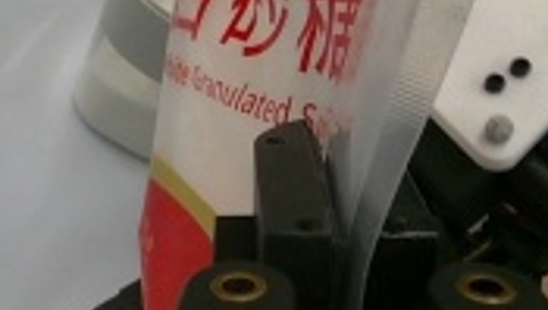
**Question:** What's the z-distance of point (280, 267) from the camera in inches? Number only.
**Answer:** 3

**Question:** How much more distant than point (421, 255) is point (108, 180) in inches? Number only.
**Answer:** 9

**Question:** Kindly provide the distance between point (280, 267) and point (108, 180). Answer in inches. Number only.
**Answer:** 10

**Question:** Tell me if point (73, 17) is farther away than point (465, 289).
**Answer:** yes

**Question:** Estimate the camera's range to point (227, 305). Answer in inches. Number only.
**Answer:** 3

